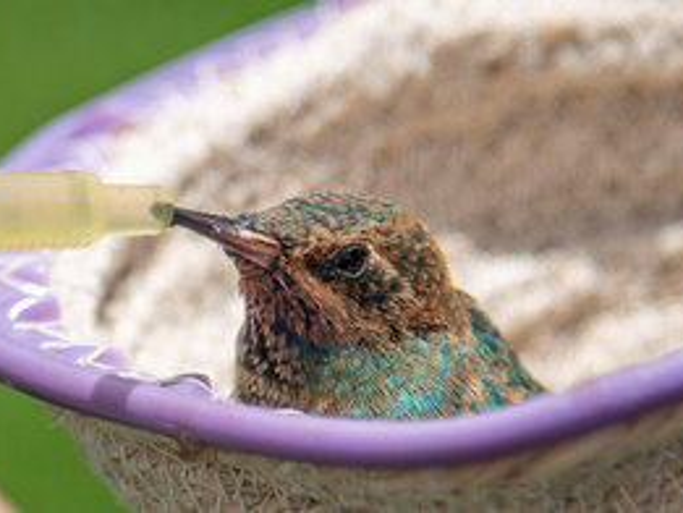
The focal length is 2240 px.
Measured from the camera, the hummingbird located at x=357, y=315 is 23.8 centimeters away.
As far as I can tell, the spot at pixel x=459, y=202 is 30.1 centimeters from the camera.
distance from the spot at pixel x=349, y=126 to the hummingbird located at x=357, y=315 is roughly 5.4 centimeters
The distance from the camera to the spot at pixel x=286, y=372 is 23.7 centimeters.
The estimated depth of the spot at pixel x=679, y=257 from the camera is 30.7 centimeters.
Seen from the camera, the spot at pixel x=349, y=126 lies at a depth of 28.7 centimeters.
The distance of the spot at pixel x=459, y=202 from the spot at pixel x=679, y=257 is about 3.2 centimeters.
